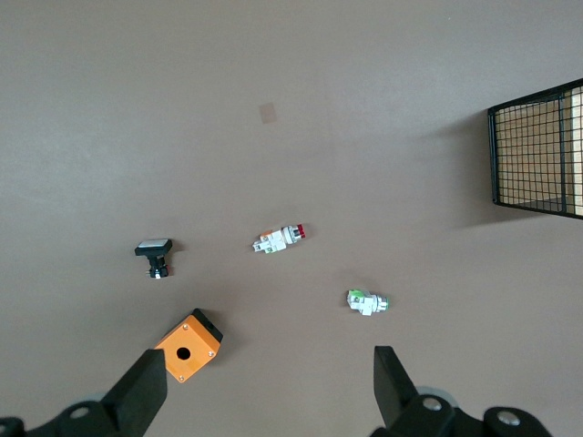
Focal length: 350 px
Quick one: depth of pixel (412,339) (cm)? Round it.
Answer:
61
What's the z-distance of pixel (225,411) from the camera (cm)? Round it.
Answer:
63
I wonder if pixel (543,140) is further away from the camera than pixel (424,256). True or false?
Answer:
false
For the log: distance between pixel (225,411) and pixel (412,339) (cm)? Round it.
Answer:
36
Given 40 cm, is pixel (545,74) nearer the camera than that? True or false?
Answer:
false
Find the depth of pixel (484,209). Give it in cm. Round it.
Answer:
58
